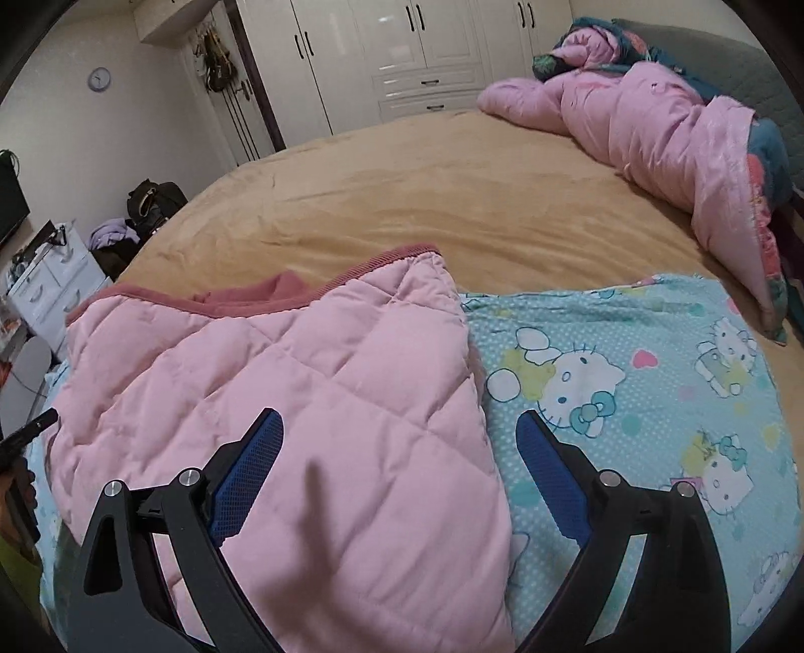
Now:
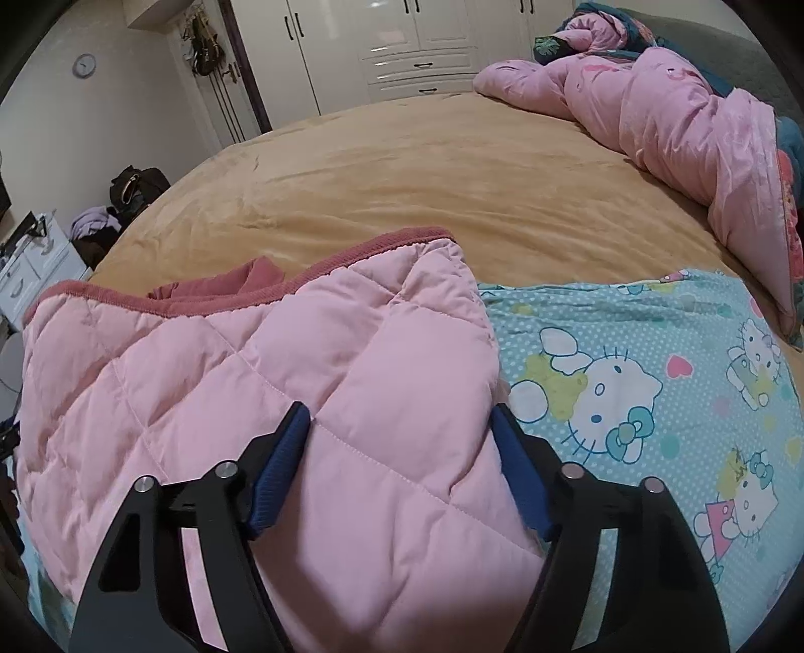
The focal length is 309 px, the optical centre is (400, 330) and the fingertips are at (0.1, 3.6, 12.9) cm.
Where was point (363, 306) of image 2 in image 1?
[369, 305]
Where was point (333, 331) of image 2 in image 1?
[350, 325]
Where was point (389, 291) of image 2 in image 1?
[388, 294]
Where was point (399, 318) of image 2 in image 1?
[394, 311]
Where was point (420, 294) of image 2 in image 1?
[411, 295]
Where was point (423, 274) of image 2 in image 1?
[413, 279]
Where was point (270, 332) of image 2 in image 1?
[300, 327]
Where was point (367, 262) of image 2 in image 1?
[372, 274]
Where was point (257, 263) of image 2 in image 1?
[283, 276]
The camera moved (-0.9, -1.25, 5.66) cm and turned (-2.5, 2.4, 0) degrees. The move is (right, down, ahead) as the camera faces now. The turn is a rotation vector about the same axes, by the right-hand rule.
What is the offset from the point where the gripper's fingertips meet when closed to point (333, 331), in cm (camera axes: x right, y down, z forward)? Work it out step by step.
In image 1: (350, 325)
Lens distortion: small
Corrected for the turn = (350, 325) rotated by (2.5, -2.4, 0) degrees = (337, 311)
Parallax in y = 311 - 331 = -20 px
Pixels from centre = 311 - 330 = -19 px
Depth = (focal length × move down - pixels from centre × move ahead) / parallax = (309 × (-1.25) - (-19) × 5.66) / (-20) = (-386.25 - (-107.54)) / (-20) = -278.71 / (-20) = 13.9 cm
Right of the camera = (x - centre x) × depth / focal length = (333 - 400) × 13.9 / 309 = -3.0 cm
Down from the camera = (y - centre y) × depth / focal length = (331 - 330) × 13.9 / 309 = 0.0 cm
Offset = (right, down, depth) - fingertips = (-3.0, 0.0, 13.9) - (0.1, 3.6, 12.9) = (-3.1, -3.6, 1.0) cm
Between the fingers? no
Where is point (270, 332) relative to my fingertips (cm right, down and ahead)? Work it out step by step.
In image 1: (300, 327)
Lens distortion: small
Corrected for the turn = (300, 327) rotated by (2.5, -2.4, 0) degrees = (285, 313)
Parallax in y = 313 - 332 = -19 px
Pixels from centre = 313 - 330 = -17 px
Depth = (focal length × move down - pixels from centre × move ahead) / parallax = (309 × (-1.25) - (-17) × 5.66) / (-19) = (-386.25 - (-96.22)) / (-19) = -290.03 / (-19) = 15.3 cm
Right of the camera ≈ -6.9 cm
Down from the camera ≈ 0.1 cm
Offset = (right, down, depth) - fingertips = (-6.9, 0.1, 15.3) - (0.1, 3.6, 12.9) = (-7.0, -3.5, 2.4) cm
Between the fingers? no
